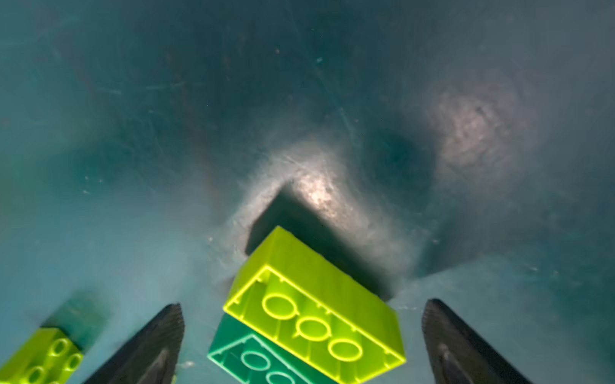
Input: Please tell me the depth of the dark green neighbour at x=277, y=381 as seen from the camera. Report lengths in m.
Output: ~0.126 m.
Input: I need to know which of the long lime brick at x=322, y=272 and pixel x=590, y=359 is farther from the camera.
Output: Pixel x=590, y=359.
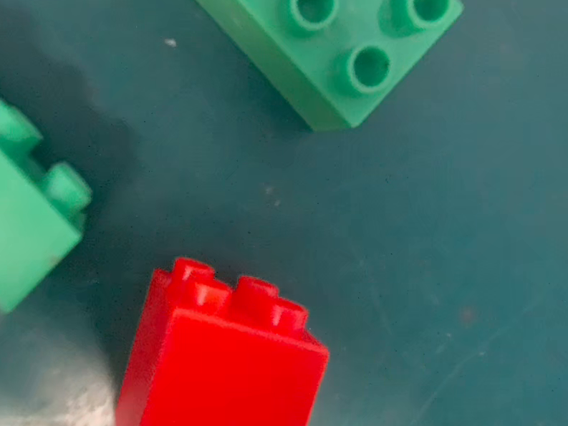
Input: Please tell me the depth of pixel x=495, y=255 as seen from the camera. Report lengths in m.
Output: ~0.147 m.
Input: I need to know which of pixel x=104, y=176 and pixel x=531, y=197 is farther from the camera.
Output: Pixel x=531, y=197.
